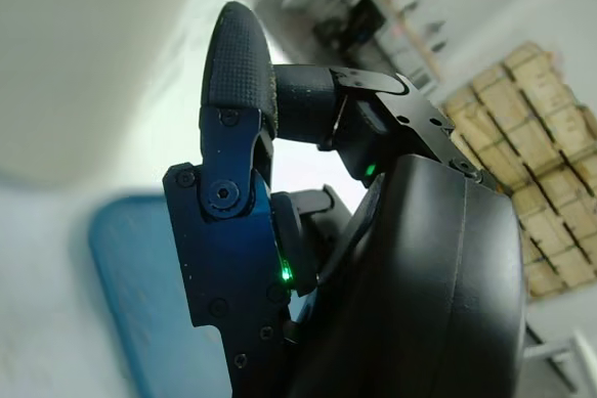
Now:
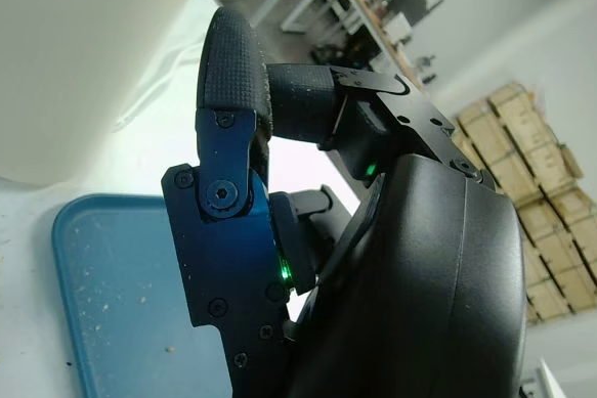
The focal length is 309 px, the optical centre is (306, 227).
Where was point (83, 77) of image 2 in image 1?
[108, 66]
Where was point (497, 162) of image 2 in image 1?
[514, 129]
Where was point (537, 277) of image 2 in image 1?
[561, 245]
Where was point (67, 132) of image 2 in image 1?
[94, 128]
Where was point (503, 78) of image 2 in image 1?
[517, 39]
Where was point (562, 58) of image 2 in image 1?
[579, 14]
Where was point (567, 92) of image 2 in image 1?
[586, 49]
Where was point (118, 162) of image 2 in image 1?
[142, 156]
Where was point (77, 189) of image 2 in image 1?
[107, 188]
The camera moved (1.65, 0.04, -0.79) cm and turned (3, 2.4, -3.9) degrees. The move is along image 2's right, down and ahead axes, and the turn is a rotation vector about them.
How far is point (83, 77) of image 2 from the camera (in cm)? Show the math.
Same point in image 1: (108, 66)
Lens distortion: small
Without the rotation = (108, 66) rotated by (-3, -2.4, 3.9) degrees = (106, 69)
Shift in x = 106 - 83 = 23 px
Pixels from centre = 106 - 306 = -200 px
Depth = (focal length * move right - pixels from centre * move ahead) / shift = (309 * 1.65 - (-200) * (-0.79)) / 23 = (509.85 - 158) / 23 = 351.85 / 23 = 15.3 cm
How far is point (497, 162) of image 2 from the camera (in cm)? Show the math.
Same point in image 1: (514, 129)
Lens distortion: small
Without the rotation = (514, 129) rotated by (-3, -2.4, 3.9) degrees = (498, 162)
Shift in x = 498 - 497 = 1 px, too small to triangulate
Depth ~ 284.4 cm
